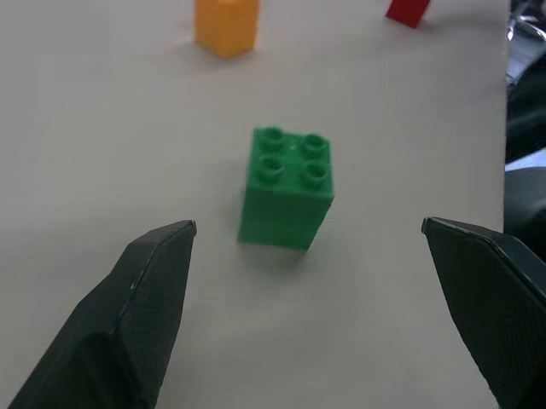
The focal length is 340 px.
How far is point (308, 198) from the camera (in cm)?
11.6
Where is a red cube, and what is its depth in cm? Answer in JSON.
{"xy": [406, 12], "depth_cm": 28.2}
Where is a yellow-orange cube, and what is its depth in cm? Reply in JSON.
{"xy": [226, 23], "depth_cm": 20.0}
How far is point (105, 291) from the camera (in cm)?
6.2
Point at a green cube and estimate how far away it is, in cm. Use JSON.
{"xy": [288, 196], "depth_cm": 11.5}
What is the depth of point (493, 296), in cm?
7.1
